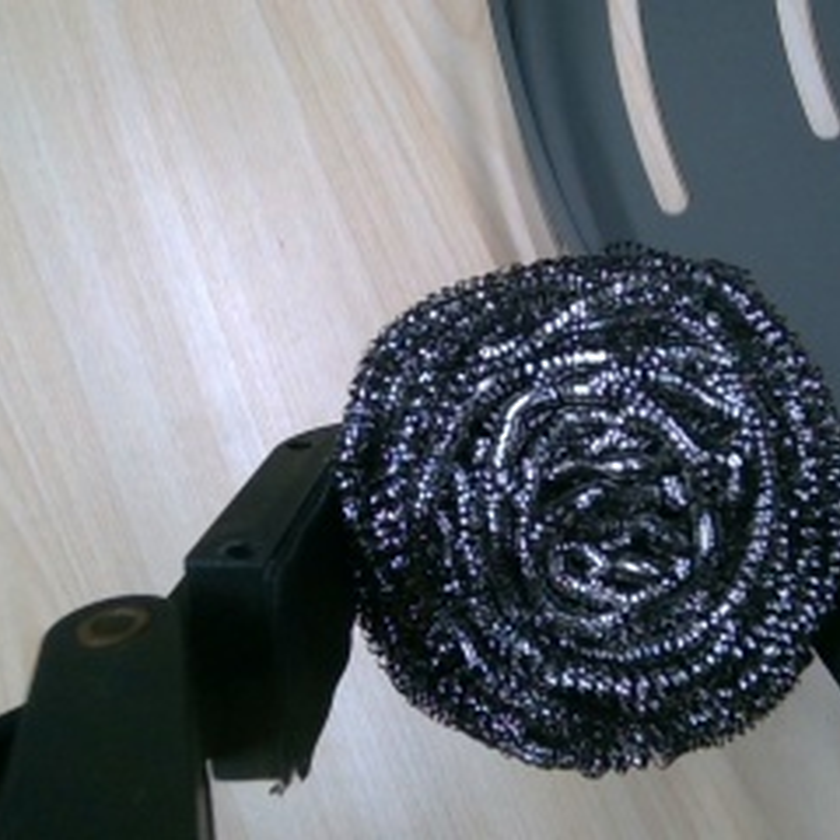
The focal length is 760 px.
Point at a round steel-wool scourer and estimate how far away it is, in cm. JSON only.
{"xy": [596, 477], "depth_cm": 6.6}
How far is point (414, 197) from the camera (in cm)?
19.3
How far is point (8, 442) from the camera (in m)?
0.202
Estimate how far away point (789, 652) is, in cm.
7.0
